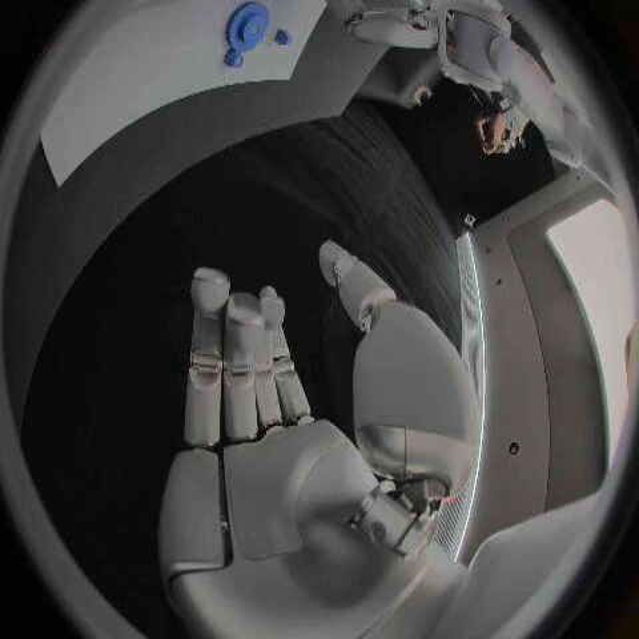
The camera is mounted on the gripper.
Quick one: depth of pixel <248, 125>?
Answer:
26.7 centimetres.
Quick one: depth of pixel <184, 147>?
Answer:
18.2 centimetres.
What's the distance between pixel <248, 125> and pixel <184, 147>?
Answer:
14.7 centimetres.
